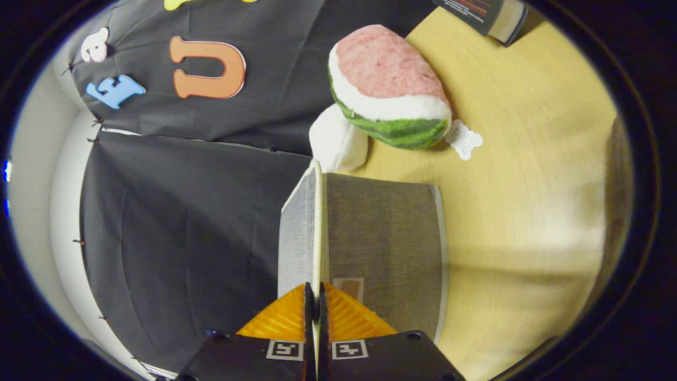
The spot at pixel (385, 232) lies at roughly 19.8 cm from the camera.
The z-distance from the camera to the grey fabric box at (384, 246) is 19.2 cm.
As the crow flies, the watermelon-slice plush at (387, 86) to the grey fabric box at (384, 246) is 20.0 cm.
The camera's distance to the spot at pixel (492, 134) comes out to 19.4 cm.
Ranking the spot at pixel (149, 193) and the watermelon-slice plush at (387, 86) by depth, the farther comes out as the spot at pixel (149, 193).
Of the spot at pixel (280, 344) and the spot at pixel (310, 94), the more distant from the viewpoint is the spot at pixel (310, 94).
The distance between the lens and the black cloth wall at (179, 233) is 79.6 cm.
